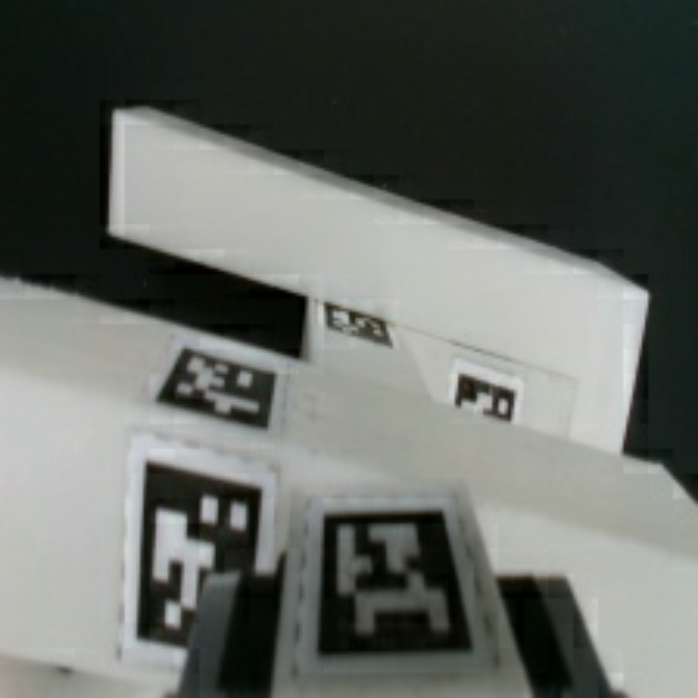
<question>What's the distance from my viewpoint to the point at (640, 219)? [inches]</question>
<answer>7.4 in</answer>
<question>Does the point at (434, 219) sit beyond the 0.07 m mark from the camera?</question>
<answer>yes</answer>
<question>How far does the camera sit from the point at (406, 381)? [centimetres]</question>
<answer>13.0 cm</answer>
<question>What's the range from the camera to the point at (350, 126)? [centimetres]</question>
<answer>17.3 cm</answer>
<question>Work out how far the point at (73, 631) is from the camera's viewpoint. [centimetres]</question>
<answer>8.8 cm</answer>
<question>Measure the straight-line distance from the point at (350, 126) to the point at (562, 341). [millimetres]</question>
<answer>82 mm</answer>
